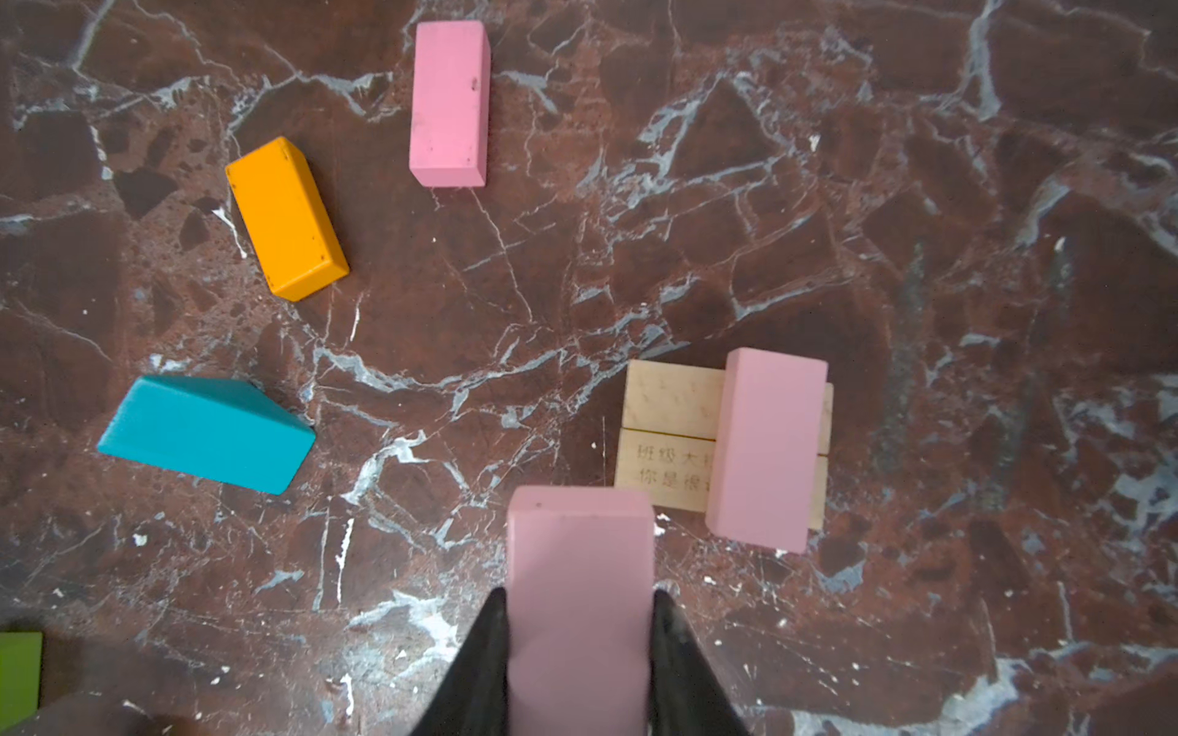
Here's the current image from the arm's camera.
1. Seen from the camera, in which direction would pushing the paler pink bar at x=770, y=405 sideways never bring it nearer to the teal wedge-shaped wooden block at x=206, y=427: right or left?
right
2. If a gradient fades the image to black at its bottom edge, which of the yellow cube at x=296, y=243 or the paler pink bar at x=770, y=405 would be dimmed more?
the paler pink bar
